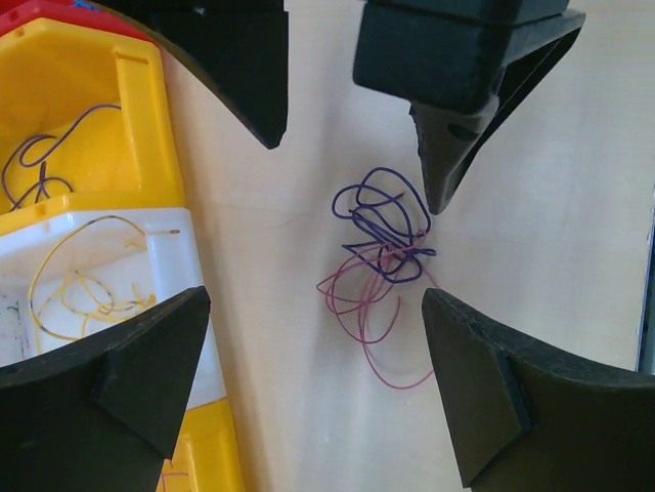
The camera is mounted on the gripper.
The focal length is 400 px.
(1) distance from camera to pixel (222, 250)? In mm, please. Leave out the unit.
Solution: 275
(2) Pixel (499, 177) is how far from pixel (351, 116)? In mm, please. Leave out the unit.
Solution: 101
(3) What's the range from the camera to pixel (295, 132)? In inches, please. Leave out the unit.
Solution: 10.6
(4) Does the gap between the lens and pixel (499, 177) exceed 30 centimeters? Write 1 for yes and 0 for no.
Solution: 0
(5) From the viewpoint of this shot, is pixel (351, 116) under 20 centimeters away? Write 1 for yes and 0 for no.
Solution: 0
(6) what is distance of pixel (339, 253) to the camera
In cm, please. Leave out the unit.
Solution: 25.5
